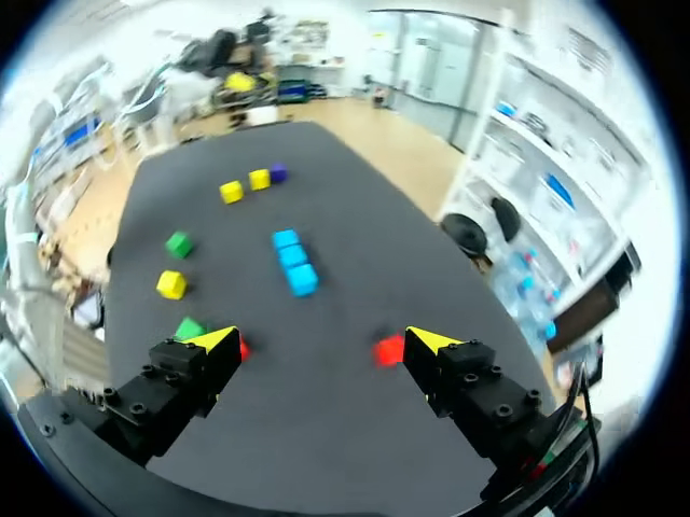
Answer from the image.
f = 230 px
**Question:** Suppose a detector swapped the horizontal pixel positions of the yellow cube at (170, 285) and the blue cube at (303, 279), with x growing rightward. Would the x-value it gives the yellow cube at (170, 285) be too small or too large?
**Answer:** too large

**Question:** Suppose two copies of the green cube at (178, 245) slid sideways at the same speed in opposite directions. Which way, right or left, is the one that exits the photo last going?
**Answer:** right

**Question:** Which way, right or left in the image, would the blue cube at (303, 279) be shoved if the green cube at (178, 245) were pushed straight into it?
**Answer:** right

**Question:** Which way should I slide the crop box to centre the yellow cube at (170, 285), left or right?
**Answer:** left

